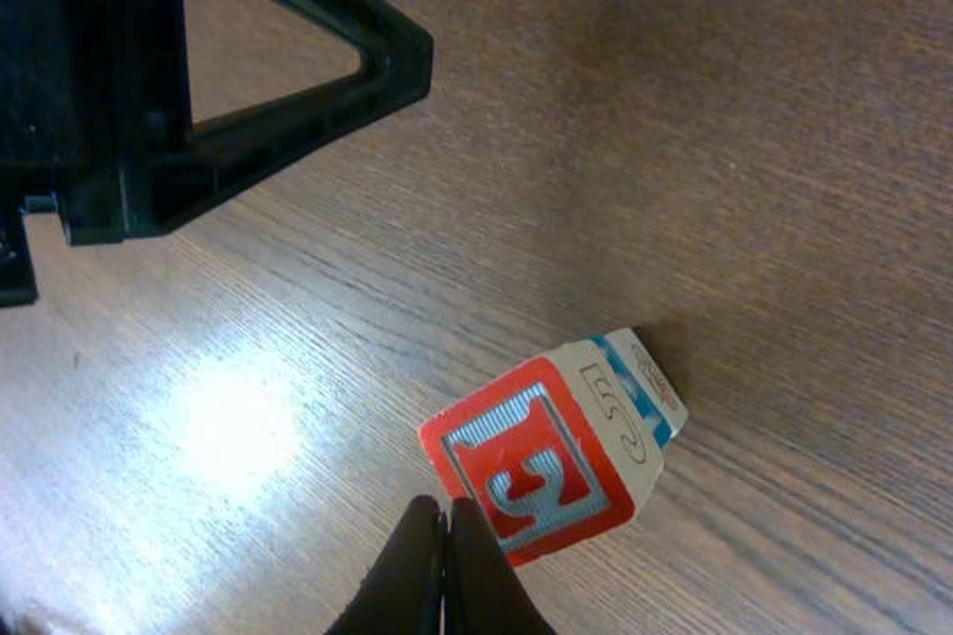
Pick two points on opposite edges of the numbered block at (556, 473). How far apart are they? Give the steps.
Real span: about 3.0 cm
Edge pixels: (501, 378), (592, 536)
Apparent span = sqrt((592 - 501)^2 + (536 - 378)^2) = 182 px
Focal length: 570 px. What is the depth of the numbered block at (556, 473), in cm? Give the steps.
Distance from the camera = focal length * real span / apparent span = 570 * 3.0 / 182 = 9.4 cm
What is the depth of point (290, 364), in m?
0.24
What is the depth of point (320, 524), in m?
0.24
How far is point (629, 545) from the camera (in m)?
0.18
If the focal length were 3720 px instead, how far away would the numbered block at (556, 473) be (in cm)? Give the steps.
Distance from the camera = focal length * real span / apparent span = 3720 * 3.0 / 182 = 61.3 cm
